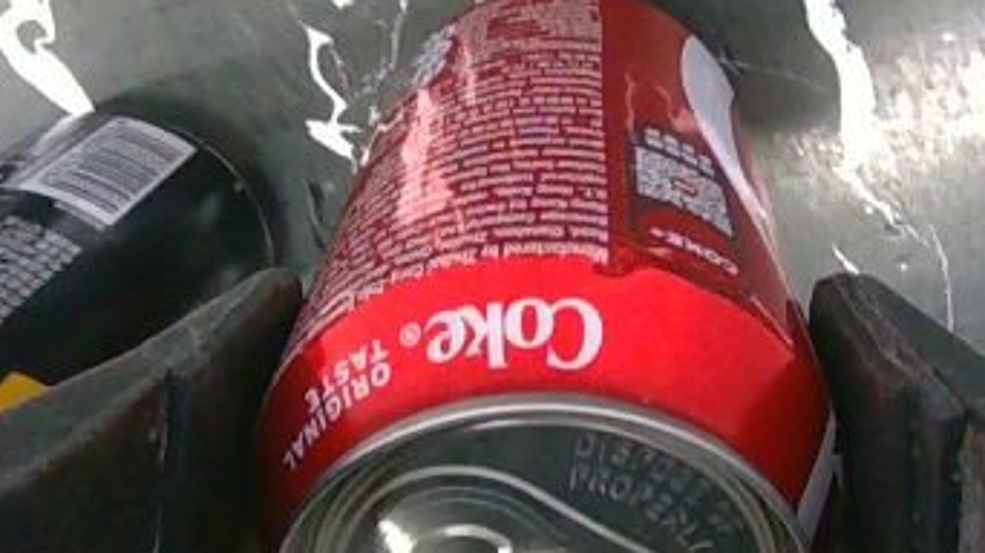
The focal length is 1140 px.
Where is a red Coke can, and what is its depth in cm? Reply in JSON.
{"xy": [551, 430], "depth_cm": 10.4}
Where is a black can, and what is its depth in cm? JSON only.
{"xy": [84, 240], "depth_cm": 17.4}
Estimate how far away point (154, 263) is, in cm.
18.4
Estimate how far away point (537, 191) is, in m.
0.125
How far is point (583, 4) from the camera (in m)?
0.183
